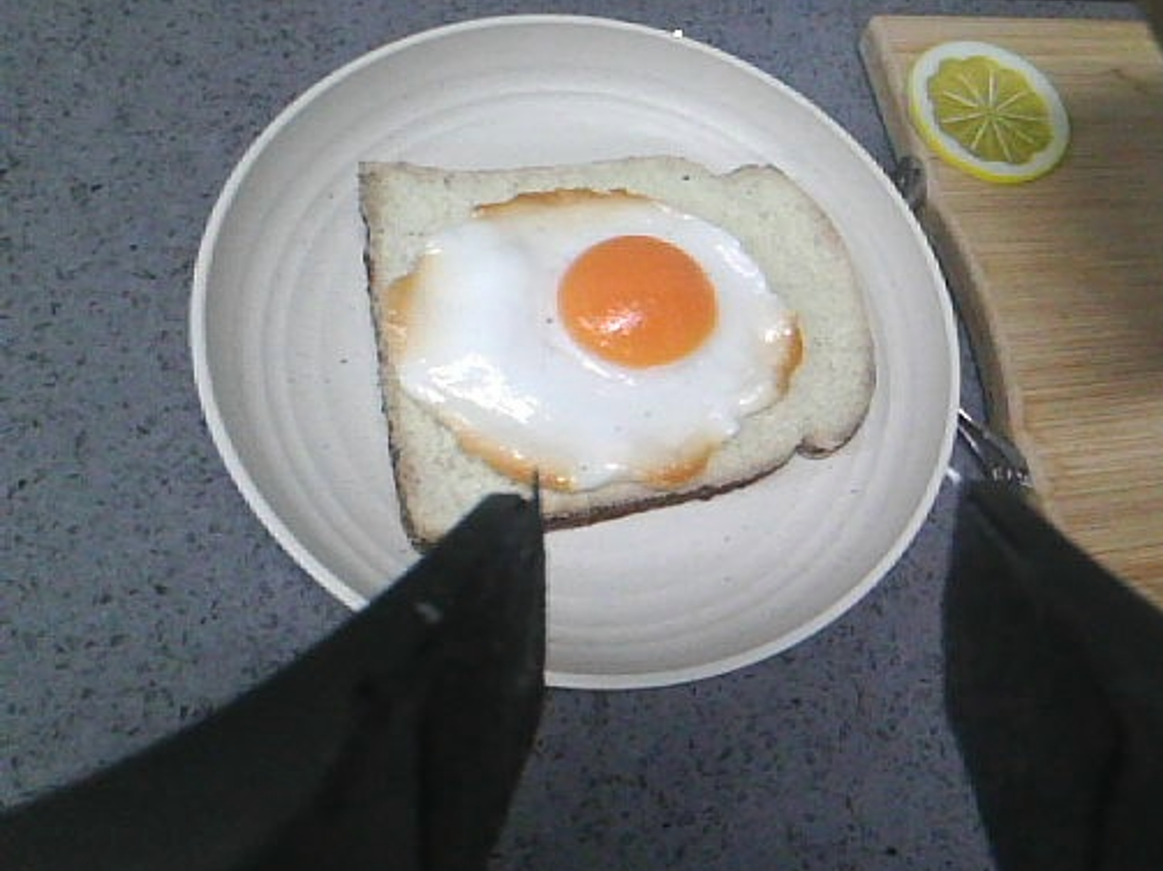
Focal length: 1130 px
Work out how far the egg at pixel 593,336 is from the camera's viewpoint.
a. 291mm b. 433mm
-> a. 291mm
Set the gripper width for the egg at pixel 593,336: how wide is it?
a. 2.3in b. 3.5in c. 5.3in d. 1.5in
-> b. 3.5in
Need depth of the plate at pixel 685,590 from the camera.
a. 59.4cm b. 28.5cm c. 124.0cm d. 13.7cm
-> b. 28.5cm
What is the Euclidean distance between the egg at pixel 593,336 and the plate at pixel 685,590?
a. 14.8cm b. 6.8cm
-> b. 6.8cm
